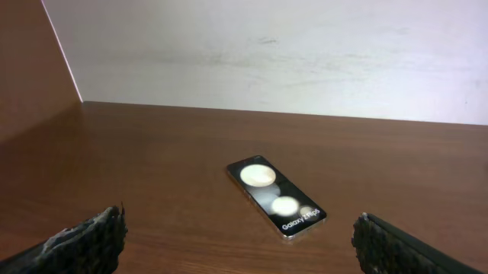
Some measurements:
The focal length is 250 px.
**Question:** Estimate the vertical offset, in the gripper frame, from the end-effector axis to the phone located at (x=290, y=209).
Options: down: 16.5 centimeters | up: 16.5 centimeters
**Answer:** down: 16.5 centimeters

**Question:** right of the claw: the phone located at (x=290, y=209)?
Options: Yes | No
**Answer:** Yes

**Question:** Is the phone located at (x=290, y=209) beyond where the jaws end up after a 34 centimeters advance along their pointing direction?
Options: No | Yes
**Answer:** No

